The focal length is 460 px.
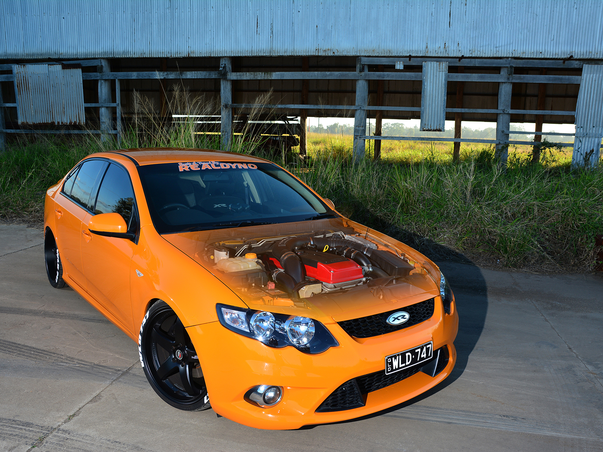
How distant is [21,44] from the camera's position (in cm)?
1220

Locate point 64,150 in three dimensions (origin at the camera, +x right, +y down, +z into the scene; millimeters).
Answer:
(-4753, -1508, 9327)

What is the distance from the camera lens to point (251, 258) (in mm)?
2625

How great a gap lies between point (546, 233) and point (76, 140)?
1112 centimetres

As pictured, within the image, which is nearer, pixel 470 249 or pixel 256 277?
pixel 256 277

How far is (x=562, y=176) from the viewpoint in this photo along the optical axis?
7.16m

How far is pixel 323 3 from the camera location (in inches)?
409

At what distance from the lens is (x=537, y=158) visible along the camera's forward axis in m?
8.93

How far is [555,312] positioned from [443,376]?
7.54 ft

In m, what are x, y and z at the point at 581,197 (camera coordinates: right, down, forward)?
(3.89, -0.40, 6.23)

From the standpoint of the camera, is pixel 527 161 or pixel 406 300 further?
pixel 527 161

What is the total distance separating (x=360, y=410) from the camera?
224cm

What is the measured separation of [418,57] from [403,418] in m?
9.69

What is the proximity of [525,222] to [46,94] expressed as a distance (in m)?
12.5

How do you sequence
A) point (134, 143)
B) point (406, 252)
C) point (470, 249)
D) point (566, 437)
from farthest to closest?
1. point (134, 143)
2. point (470, 249)
3. point (406, 252)
4. point (566, 437)

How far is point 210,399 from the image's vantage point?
91.7 inches

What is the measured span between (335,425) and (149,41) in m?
11.2

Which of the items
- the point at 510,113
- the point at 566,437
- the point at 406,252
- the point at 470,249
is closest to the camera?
the point at 566,437

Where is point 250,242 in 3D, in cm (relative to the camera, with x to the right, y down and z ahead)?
(-32, 11, 289)

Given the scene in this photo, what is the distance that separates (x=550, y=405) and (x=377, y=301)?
140cm

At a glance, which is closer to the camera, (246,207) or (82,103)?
(246,207)

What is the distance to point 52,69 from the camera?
495 inches

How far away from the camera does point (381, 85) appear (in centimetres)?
1813
